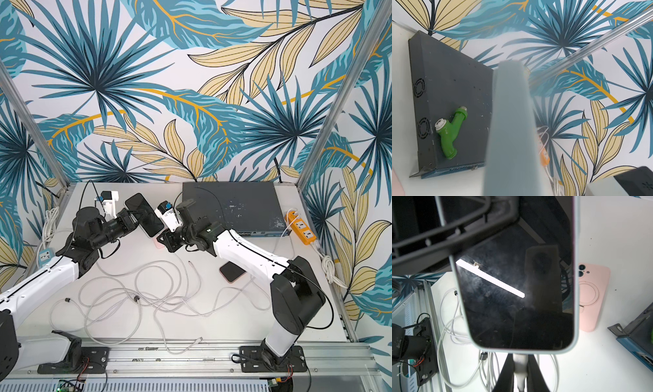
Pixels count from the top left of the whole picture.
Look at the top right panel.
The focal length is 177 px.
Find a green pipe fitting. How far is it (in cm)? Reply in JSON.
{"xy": [450, 132], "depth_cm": 32.1}
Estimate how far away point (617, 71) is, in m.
0.715
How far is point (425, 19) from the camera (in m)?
0.443
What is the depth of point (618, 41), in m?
0.734
